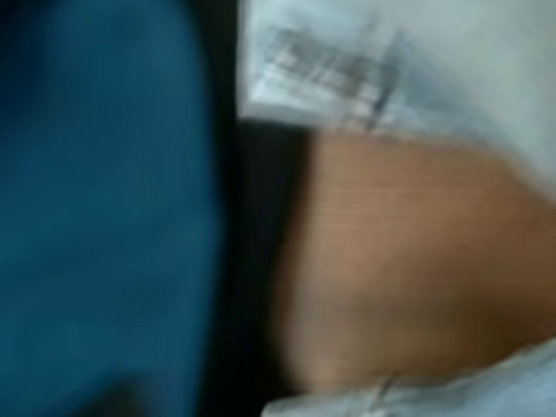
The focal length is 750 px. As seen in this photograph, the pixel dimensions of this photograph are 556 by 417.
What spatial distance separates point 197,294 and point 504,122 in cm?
9.0

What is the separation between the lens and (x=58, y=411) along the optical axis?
183 mm

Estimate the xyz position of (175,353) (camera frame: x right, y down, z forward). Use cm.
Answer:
(-2.2, 3.3, 17.9)

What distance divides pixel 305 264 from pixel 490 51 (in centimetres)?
7.8

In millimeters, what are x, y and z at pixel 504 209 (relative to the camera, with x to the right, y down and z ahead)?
(63, 0, 202)

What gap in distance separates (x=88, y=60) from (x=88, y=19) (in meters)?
0.01

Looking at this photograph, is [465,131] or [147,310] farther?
[465,131]

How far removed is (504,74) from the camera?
0.19 m

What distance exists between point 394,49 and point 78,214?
0.286 ft

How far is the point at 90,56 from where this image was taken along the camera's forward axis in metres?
0.20

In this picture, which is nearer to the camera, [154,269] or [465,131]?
[154,269]

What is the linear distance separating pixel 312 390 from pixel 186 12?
0.353 feet

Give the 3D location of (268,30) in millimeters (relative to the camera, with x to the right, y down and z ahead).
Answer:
(-2, -47, 195)

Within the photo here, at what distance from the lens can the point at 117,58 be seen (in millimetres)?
194

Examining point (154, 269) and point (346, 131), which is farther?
point (346, 131)

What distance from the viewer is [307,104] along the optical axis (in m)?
0.20

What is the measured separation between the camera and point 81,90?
0.638 ft

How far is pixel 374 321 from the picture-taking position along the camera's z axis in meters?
0.21

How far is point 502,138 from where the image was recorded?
0.648ft

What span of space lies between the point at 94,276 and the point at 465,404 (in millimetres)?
93

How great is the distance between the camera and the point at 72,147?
7.59 inches
